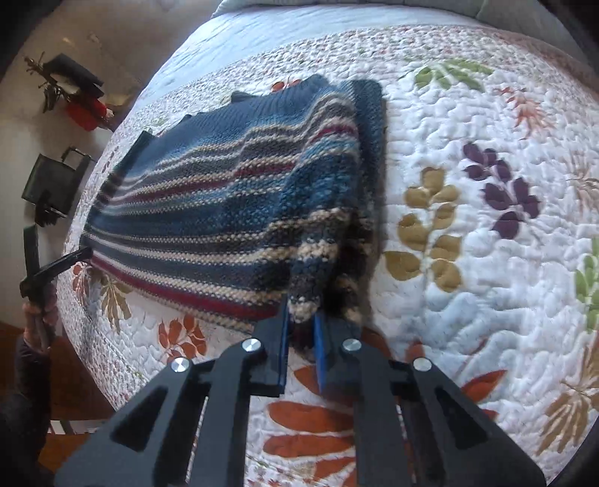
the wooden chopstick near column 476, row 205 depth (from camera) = Not in frame.
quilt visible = Yes.
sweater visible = Yes.
